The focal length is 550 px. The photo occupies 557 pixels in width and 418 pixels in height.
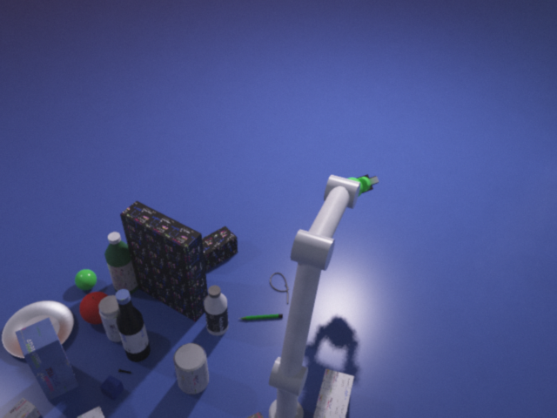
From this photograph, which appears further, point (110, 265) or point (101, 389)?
point (110, 265)

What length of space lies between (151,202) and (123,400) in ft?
2.229

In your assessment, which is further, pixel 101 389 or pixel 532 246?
pixel 532 246

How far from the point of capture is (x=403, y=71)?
2415 mm

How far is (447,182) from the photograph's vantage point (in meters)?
1.873

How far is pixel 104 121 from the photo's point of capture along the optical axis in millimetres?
2089

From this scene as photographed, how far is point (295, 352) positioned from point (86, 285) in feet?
2.259

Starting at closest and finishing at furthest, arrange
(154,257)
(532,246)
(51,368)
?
(51,368), (154,257), (532,246)

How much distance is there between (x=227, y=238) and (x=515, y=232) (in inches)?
35.33

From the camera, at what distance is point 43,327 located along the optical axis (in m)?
1.185

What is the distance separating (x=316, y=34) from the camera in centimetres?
266.1

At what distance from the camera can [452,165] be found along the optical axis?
1943 mm

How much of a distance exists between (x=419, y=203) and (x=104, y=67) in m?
1.487

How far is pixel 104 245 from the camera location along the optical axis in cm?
162.7

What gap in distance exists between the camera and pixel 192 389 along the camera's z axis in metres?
1.270

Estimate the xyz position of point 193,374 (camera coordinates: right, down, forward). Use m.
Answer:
(-0.191, 0.373, 1.228)

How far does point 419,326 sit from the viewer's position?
144.2 centimetres

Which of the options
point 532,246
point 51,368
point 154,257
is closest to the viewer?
point 51,368

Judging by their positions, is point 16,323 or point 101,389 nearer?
point 101,389

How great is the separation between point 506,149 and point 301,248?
135.6 cm

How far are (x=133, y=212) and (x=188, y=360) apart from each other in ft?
1.229

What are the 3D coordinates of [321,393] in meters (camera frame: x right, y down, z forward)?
(0.096, 0.412, 1.222)

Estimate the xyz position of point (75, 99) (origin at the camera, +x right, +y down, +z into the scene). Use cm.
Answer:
(-81.6, -43.9, 219.4)
